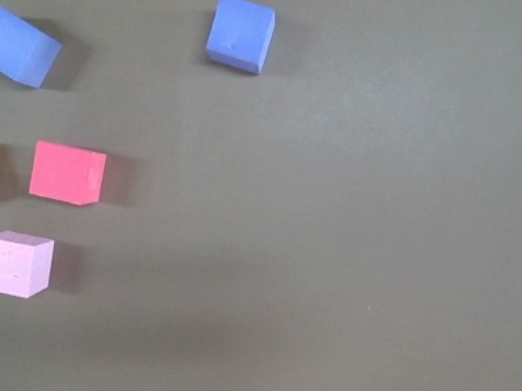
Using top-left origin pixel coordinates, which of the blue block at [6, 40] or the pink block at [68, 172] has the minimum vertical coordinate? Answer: the blue block
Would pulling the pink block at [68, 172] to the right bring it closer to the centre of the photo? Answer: yes
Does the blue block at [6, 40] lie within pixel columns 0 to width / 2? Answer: yes
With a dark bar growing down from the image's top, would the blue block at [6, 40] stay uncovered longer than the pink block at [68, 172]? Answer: no
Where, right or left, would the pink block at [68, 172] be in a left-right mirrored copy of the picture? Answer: right
